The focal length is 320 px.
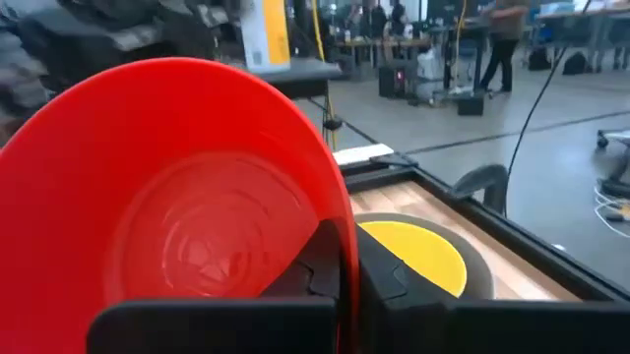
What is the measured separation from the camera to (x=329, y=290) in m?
0.062

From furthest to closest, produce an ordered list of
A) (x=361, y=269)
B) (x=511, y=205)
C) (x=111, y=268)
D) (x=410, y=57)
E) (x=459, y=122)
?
(x=410, y=57) → (x=459, y=122) → (x=511, y=205) → (x=111, y=268) → (x=361, y=269)

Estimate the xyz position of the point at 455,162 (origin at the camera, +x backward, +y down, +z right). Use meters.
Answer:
(-2.626, -0.137, 1.178)

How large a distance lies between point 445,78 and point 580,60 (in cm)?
188.7

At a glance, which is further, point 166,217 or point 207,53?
point 207,53

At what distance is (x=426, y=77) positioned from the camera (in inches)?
187.12

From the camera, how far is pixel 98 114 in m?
0.124

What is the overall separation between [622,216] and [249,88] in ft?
7.867

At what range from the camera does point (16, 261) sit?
0.389 feet

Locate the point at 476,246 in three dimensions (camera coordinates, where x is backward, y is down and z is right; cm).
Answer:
(-34.6, 7.3, 17.9)

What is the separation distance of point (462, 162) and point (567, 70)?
12.333ft

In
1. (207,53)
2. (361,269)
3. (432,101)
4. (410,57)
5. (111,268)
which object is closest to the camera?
(361,269)

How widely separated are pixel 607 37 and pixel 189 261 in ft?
20.080

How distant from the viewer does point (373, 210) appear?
0.435 m

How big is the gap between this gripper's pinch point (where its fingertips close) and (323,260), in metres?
0.035

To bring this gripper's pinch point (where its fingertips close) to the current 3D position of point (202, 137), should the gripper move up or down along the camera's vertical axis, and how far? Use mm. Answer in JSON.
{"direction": "up", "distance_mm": 37}

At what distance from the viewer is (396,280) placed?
66 millimetres

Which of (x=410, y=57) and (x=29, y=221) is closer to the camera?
(x=29, y=221)

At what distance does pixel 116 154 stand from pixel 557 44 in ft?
19.618

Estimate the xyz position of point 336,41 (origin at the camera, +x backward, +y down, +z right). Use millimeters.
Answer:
(-4946, -2132, 374)

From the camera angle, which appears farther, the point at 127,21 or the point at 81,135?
the point at 127,21

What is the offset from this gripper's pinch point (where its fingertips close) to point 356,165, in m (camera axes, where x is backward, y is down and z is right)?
(-0.430, -0.042, 0.065)

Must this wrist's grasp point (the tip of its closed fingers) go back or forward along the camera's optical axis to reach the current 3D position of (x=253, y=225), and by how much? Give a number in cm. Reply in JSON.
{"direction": "forward", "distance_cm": 3.1}

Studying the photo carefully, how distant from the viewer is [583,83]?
4587mm

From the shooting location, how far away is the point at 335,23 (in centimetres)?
484.1

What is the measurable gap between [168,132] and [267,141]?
4.4cm

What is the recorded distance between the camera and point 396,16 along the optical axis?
461.4cm
